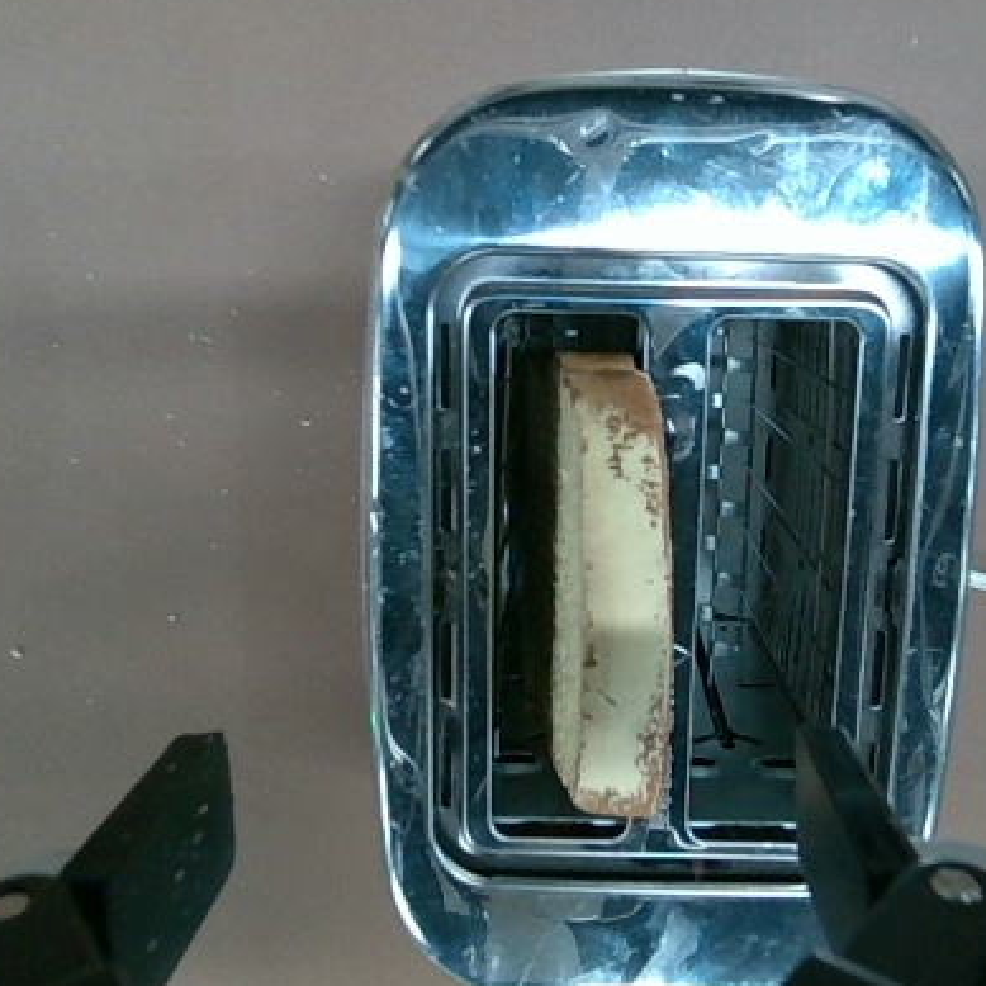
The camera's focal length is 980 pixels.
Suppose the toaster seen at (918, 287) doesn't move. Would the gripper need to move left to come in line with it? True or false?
false
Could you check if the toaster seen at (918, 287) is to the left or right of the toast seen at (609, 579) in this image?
right
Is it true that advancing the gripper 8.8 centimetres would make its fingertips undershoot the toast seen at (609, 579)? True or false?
false
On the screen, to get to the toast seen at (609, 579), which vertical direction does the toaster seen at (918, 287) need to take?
down
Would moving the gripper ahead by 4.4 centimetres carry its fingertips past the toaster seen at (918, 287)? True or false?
false
